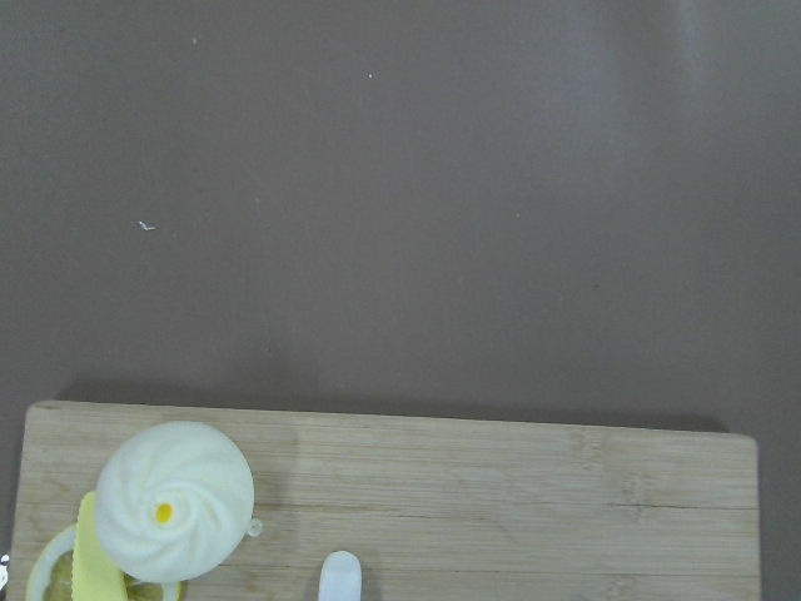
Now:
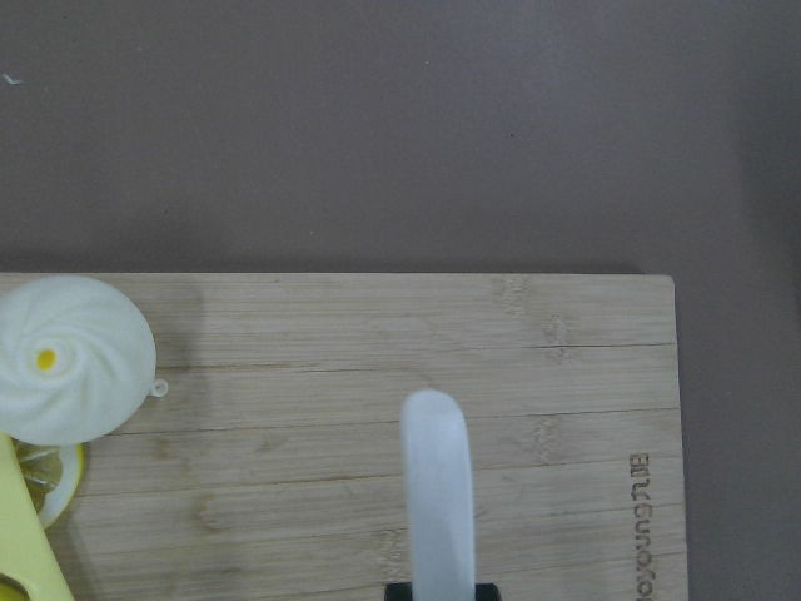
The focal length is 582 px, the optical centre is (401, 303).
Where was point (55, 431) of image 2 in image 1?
[164, 574]
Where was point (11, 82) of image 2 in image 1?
[146, 228]
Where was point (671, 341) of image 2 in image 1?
[752, 506]
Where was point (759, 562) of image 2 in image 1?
out of view
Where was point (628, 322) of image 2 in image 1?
[709, 484]
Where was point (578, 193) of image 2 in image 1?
[663, 344]
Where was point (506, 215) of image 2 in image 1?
[588, 364]
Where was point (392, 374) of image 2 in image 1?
[469, 524]
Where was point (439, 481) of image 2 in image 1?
out of view
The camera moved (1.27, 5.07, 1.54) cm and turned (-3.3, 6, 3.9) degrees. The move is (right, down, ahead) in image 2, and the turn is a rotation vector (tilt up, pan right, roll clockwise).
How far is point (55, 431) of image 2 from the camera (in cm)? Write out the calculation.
In image 1: (164, 574)
Lens distortion: small
With the camera's turn undone = (164, 574) rotated by (3.3, -6, -3.9) degrees = (116, 564)
Parallax in y = 564 - 431 = 133 px
Pixels from centre = 564 - 303 = 261 px
Depth = (focal length · move down - pixels from centre · move ahead) / parallax = (582 · 5.07 - 261 · 1.54) / 133 = (2950.74 - 401.94) / 133 = 2548.8 / 133 = 19.2 cm
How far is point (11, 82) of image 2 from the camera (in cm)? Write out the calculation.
In image 1: (146, 228)
Lens distortion: small
With the camera's turn undone = (146, 228) rotated by (3.3, -6, -3.9) degrees = (61, 209)
Parallax in y = 209 - 82 = 127 px
Pixels from centre = 209 - 303 = -94 px
Depth = (focal length · move down - pixels from centre · move ahead) / parallax = (582 · 5.07 - (-94) · 1.54) / 127 = (2950.74 - (-144.76)) / 127 = 3095.5 / 127 = 24.4 cm
